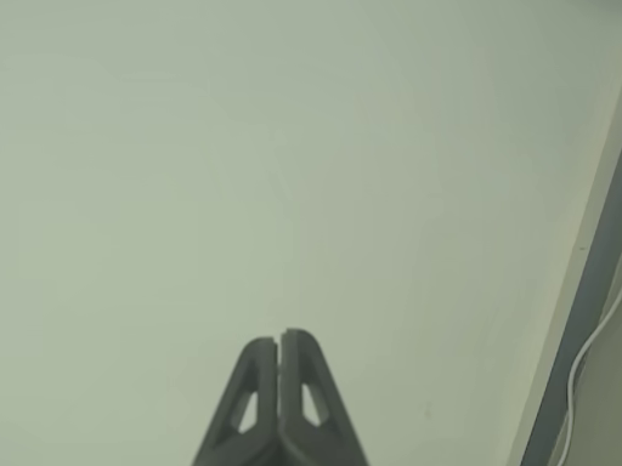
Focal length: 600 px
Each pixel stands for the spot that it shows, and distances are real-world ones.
line length the point at (113,339) to the point at (512,52): 22.3 in.
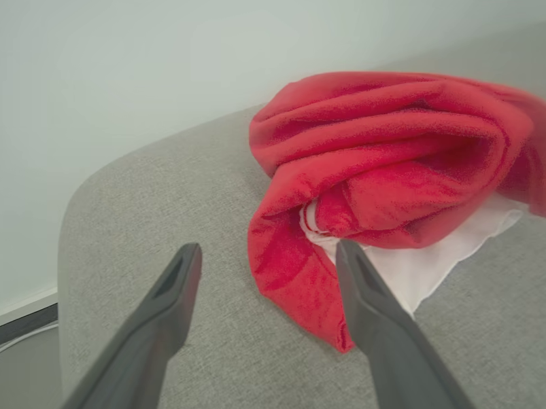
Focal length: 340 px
line length the point at (205,326) to the point at (148,348): 4.4 in.
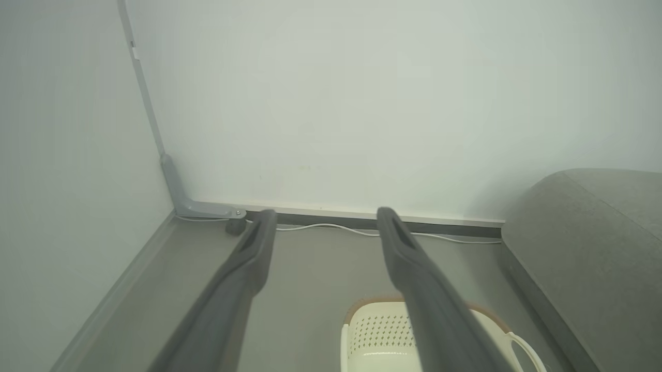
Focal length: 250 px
line length the point at (466,277) to the point at (391,62): 24.3 in.
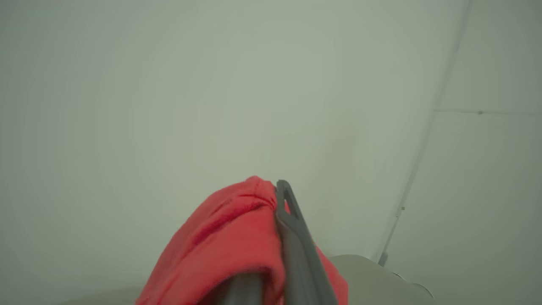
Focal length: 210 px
line length the point at (42,35) to the point at (109,158): 9.6 in.
